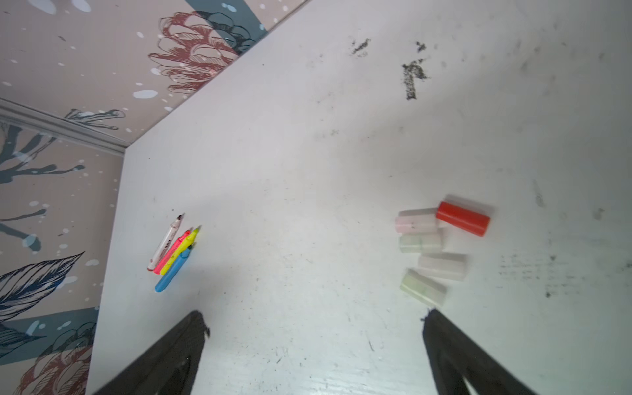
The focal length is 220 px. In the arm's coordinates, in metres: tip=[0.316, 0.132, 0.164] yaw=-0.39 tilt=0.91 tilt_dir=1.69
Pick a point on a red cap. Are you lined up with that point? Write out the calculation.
Red cap: pixel (463, 219)
Where the gripper would land if lowered straight down: (395, 289)
Offset right in the picture: about 0.066 m
Offset up in the picture: about 0.056 m
Picture right, in the arm's axes = (cos(yaw), sin(yaw)) = (cos(-0.39), sin(-0.39)) = (0.925, -0.380)
Picture up, in the arm's axes = (-sin(yaw), cos(yaw)) = (0.380, 0.925)
Move = offset right * picture right + offset up * picture up = 0.066 * (0.925, -0.380) + 0.056 * (0.380, 0.925) = (0.082, 0.027) m
Target = tip + move = (0.316, 0.132) + (0.082, 0.027) = (0.398, 0.159) m
Length of the move = sqrt(0.082^2 + 0.027^2) = 0.086 m
Lined up (within 0.02 m)? 0.086 >= 0.02, so no
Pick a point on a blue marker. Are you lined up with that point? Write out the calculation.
Blue marker: pixel (173, 272)
Where the gripper would land if lowered straight down: (395, 289)
Offset right in the picture: about -0.396 m
Offset up in the picture: about 0.011 m
Picture right, in the arm's axes = (cos(yaw), sin(yaw)) = (cos(-0.39), sin(-0.39)) = (0.925, -0.380)
Picture up, in the arm's axes = (-sin(yaw), cos(yaw)) = (0.380, 0.925)
Move = offset right * picture right + offset up * picture up = -0.396 * (0.925, -0.380) + 0.011 * (0.380, 0.925) = (-0.362, 0.161) m
Target = tip + move = (0.316, 0.132) + (-0.362, 0.161) = (-0.046, 0.293) m
Length of the move = sqrt((-0.362)^2 + 0.161^2) = 0.396 m
Lined up (within 0.02 m)? 0.396 >= 0.02, so no
